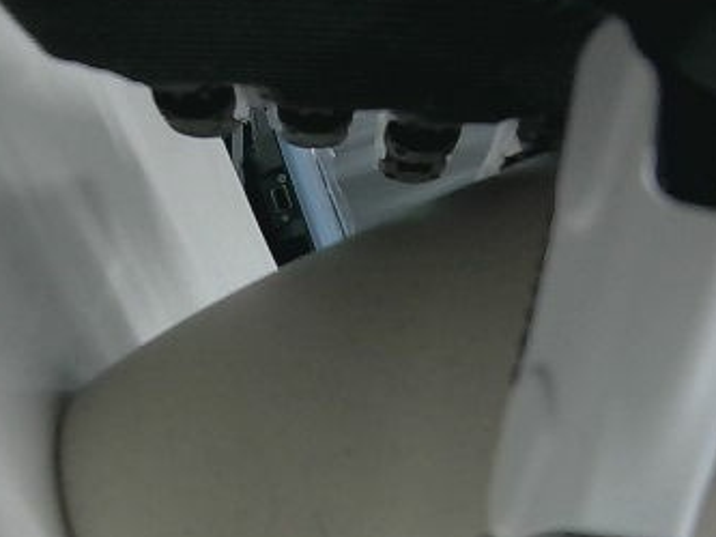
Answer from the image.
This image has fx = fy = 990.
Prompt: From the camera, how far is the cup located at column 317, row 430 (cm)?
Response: 15.1

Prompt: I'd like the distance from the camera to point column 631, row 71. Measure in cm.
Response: 7.4

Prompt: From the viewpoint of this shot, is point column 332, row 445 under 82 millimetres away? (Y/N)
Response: N.

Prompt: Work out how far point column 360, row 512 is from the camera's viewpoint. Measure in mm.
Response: 149

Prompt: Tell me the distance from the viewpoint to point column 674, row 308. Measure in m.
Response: 0.077

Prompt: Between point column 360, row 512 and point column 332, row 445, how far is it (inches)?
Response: 0.4

